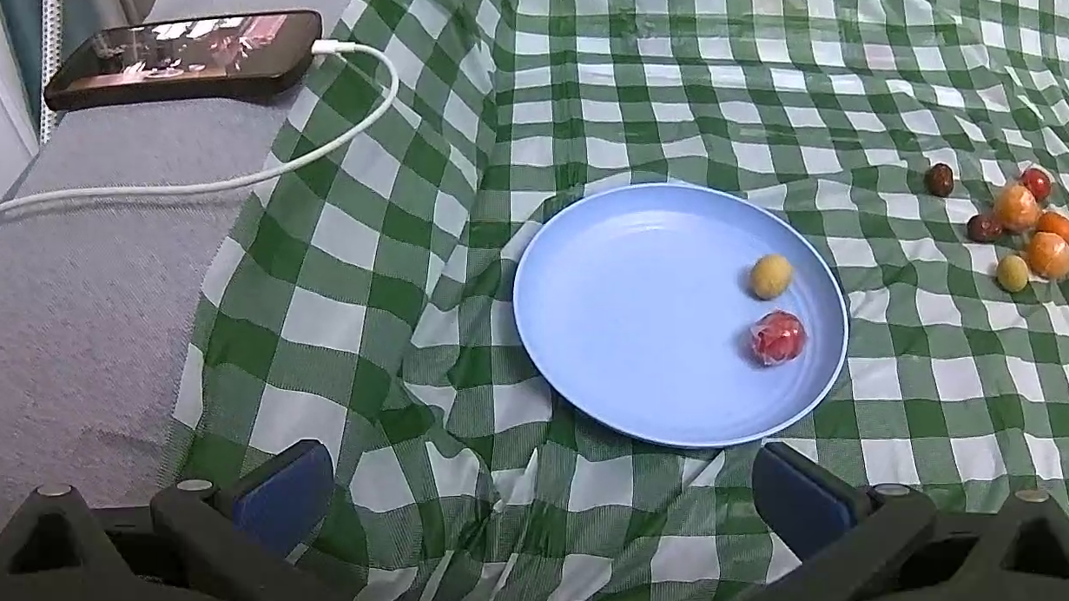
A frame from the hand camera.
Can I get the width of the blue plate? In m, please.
0.201 m
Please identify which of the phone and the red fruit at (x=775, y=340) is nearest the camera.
The phone
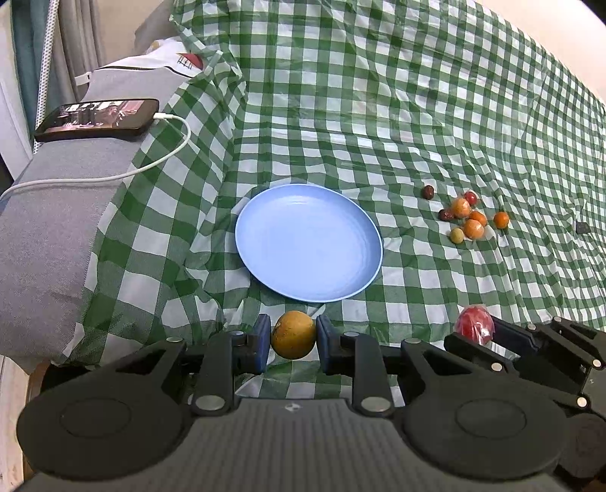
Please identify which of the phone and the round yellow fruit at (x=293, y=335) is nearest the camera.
The round yellow fruit
